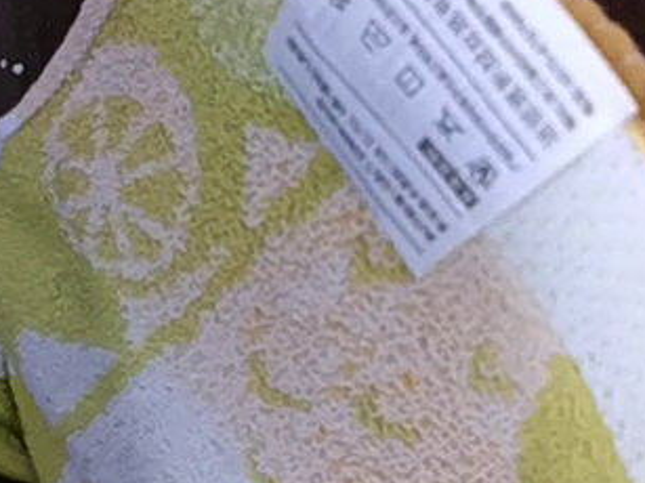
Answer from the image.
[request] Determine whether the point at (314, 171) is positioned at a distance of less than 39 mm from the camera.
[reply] no
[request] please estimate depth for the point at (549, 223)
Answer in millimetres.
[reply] 66 mm
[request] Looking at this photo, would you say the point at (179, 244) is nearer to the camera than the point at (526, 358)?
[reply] no
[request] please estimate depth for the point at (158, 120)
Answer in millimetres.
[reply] 102 mm
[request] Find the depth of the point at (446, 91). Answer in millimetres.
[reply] 69 mm
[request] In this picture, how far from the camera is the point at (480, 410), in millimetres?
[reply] 77 mm
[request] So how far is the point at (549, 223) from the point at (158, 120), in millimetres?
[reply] 60 mm
